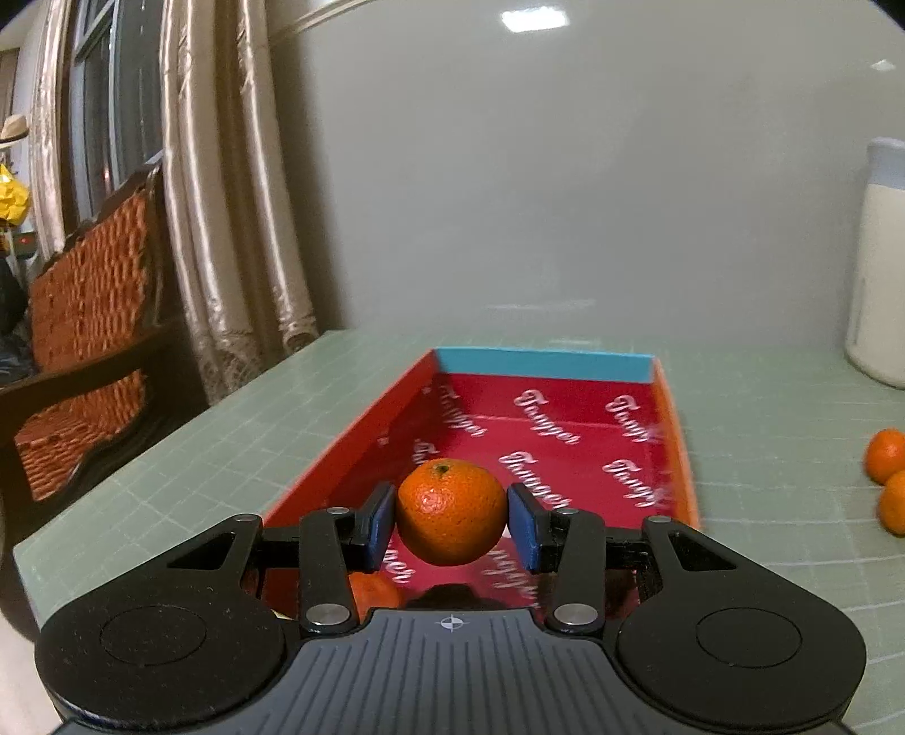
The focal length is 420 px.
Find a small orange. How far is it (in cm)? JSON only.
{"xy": [451, 504], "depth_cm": 12.4}
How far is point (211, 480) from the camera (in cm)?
28.4
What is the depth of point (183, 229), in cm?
51.5
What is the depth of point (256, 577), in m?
0.077
